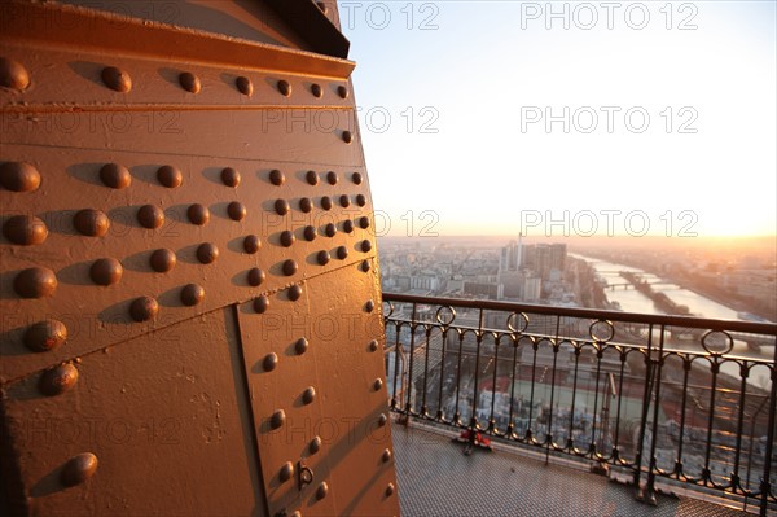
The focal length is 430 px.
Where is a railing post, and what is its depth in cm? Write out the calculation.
Position in the image: (655, 421)
Opposite edges: (650, 503), (662, 325)
Size in the image = sqrt((662 - 650)^2 + (503 - 325)^2) = 178 px
Physical size ≈ 105.0 cm
Distance from the camera = focal length * physical size / size in the image = 430 * 105.0 / 178 = 253.7 cm
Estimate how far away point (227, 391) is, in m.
1.130
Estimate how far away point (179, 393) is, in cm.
104.8
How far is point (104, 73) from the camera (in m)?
0.989
